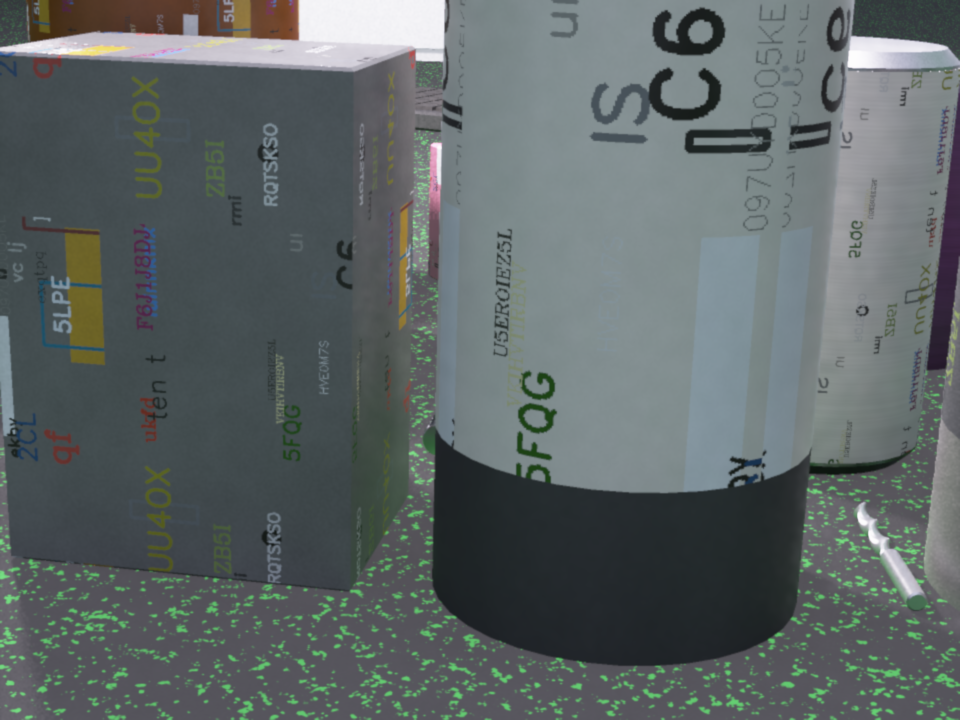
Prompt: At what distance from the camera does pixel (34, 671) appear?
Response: Close to 12.6 inches.

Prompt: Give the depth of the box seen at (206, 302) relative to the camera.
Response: Around 13.6 inches.

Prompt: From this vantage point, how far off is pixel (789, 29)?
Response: The camera is 11.8 inches from pixel (789, 29).

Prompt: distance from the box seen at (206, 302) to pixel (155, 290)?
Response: It's about 0.5 inches.

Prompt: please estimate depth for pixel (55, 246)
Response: About 13.8 inches from the camera.

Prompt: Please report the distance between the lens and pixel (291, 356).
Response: The camera is 13.7 inches from pixel (291, 356).

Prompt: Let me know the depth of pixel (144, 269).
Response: 13.7 inches.

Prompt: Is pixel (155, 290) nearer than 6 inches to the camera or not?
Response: no

